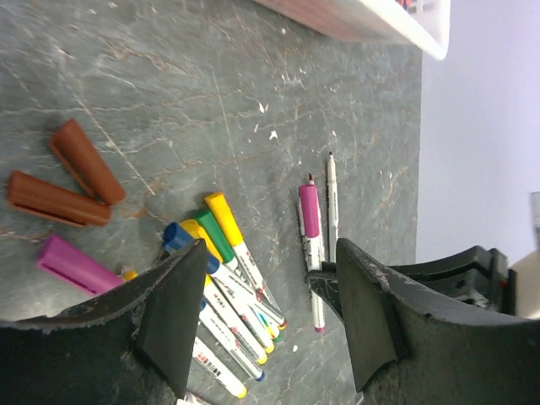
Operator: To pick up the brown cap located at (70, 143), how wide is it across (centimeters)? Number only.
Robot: 1.5
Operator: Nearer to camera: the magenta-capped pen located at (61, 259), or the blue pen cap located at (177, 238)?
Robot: magenta-capped pen
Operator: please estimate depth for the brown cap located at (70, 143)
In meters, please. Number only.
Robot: 0.141
